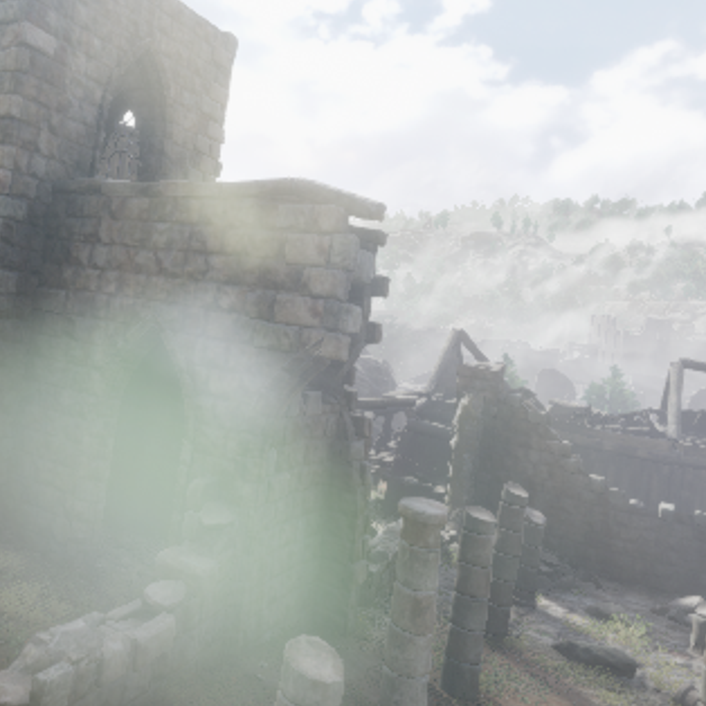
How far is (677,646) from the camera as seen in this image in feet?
61.4

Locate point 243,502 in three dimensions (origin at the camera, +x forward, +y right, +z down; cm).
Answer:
(1012, -157, 204)

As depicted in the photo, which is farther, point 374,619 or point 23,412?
point 374,619

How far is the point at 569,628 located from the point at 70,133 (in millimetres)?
15606

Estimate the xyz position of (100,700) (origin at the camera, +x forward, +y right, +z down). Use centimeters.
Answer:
(763, -270, 363)

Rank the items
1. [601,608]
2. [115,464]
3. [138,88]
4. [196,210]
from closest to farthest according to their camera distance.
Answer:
[196,210] → [115,464] → [138,88] → [601,608]

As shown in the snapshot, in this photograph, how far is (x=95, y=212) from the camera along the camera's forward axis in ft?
37.6

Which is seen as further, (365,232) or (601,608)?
(601,608)

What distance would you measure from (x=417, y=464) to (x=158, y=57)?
791 inches

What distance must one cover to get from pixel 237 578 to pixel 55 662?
3412mm

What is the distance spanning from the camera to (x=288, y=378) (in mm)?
9868

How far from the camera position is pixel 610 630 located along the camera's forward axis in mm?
18703

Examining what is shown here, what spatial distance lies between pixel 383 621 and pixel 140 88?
523 inches

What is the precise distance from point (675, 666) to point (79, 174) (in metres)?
15.9

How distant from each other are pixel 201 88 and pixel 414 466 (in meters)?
20.5

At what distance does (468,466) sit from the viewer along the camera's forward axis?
2410cm

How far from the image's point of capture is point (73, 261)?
11.6 meters

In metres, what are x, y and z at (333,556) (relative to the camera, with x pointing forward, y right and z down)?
(13.08, -0.45, 3.48)

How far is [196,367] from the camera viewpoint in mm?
10524

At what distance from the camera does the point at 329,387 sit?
13202 millimetres

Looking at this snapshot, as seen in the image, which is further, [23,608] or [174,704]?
[23,608]

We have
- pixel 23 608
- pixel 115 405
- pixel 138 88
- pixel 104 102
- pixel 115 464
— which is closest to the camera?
pixel 23 608

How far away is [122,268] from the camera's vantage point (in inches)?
440
